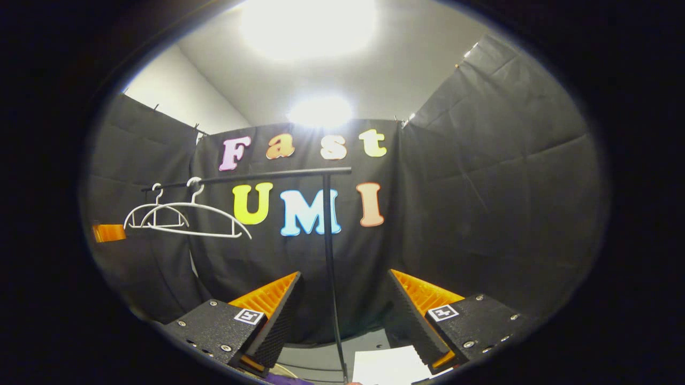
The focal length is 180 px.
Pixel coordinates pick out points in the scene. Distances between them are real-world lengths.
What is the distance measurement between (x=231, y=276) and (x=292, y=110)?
311.7 cm

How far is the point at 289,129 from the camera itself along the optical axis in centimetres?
127.6

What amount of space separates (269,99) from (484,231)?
3.20 metres

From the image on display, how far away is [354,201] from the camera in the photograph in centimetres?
110.3

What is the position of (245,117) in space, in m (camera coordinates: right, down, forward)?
(-1.946, -1.760, 2.637)

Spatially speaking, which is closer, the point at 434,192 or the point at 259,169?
the point at 434,192

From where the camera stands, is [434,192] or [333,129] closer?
[434,192]

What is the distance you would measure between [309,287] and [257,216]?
0.63 meters

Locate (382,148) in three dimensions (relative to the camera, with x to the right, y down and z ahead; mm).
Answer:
(295, -415, 1249)

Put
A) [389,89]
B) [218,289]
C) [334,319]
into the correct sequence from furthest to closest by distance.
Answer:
[389,89] → [218,289] → [334,319]

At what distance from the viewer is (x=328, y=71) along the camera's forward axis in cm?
175.4

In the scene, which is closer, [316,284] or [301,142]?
[316,284]

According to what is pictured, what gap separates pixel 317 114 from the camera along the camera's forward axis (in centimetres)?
302.2

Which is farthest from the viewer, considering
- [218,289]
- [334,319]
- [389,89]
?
[389,89]

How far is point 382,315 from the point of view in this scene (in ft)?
3.29

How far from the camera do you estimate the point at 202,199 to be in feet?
3.34

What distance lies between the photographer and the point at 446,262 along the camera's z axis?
636 millimetres

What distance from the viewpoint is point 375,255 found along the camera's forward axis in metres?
1.05

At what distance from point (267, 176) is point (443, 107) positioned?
0.86 metres

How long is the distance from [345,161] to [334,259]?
0.76m

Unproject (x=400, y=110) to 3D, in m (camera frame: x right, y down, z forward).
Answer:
(1.127, -1.952, 2.920)

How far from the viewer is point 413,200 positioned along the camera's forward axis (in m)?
1.05

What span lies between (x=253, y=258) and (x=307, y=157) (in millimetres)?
877
